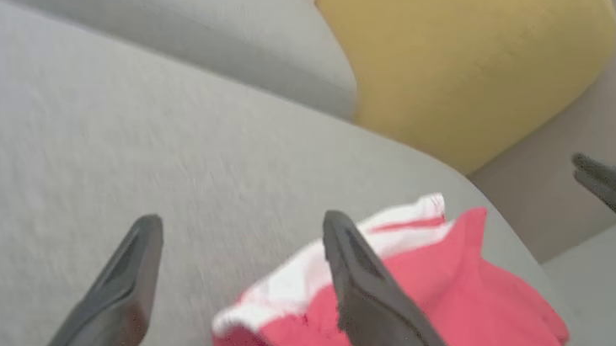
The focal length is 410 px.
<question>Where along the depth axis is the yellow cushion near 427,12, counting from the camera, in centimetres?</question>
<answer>Approximately 74.0cm.</answer>
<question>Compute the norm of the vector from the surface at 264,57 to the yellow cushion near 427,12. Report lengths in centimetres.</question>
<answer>Approximately 33.8cm.</answer>
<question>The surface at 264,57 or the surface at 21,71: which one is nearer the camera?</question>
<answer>The surface at 21,71.</answer>
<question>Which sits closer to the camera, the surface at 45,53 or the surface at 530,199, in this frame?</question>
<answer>The surface at 45,53.</answer>
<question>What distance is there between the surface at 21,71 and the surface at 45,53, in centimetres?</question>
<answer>Approximately 2.7cm.</answer>
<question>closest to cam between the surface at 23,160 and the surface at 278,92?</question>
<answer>The surface at 23,160.</answer>
